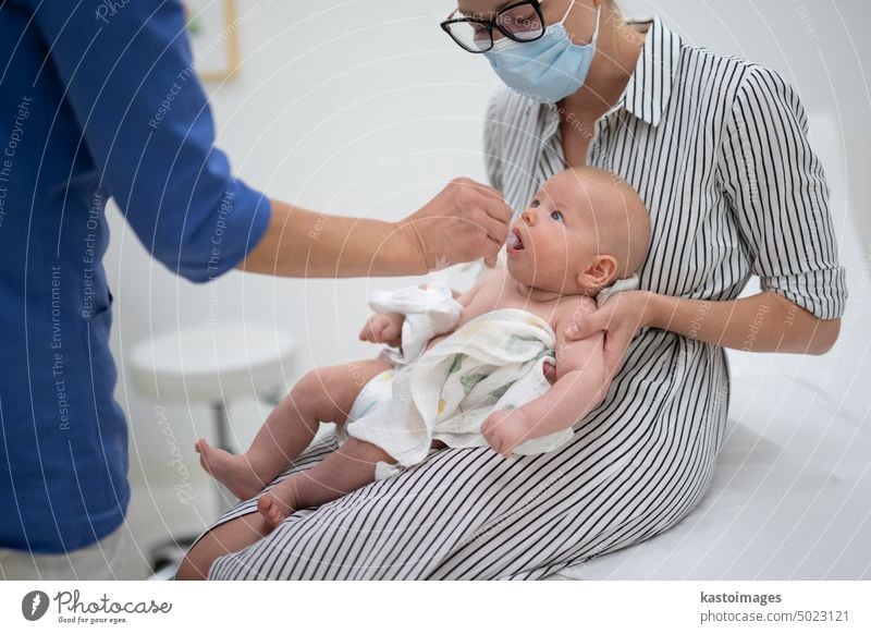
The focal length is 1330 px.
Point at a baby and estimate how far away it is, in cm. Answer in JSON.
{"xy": [464, 361], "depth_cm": 127.9}
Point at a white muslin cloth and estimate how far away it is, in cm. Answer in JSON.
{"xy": [454, 376], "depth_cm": 127.3}
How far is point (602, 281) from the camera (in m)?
1.317
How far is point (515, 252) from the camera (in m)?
1.312
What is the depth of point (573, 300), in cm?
132.6
